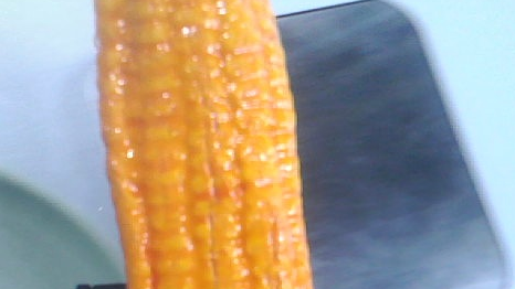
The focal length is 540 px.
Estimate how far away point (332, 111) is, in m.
0.22
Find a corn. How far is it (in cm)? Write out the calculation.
Position in the image: (198, 116)
Edges: (122, 236), (302, 217)
Apparent size = √((302 - 122)² + (236 - 217)²) = 181 px
Real size ≈ 3.3 cm
Depth = focal length × real size / apparent size = 540 × 3.3 / 181 = 9.8 cm
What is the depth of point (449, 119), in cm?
23.4
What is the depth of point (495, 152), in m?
0.29
